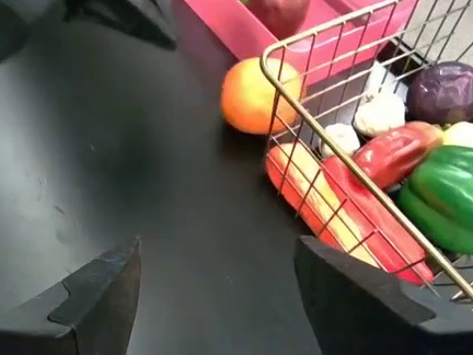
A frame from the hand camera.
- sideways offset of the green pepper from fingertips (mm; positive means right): 189
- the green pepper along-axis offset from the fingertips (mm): 150
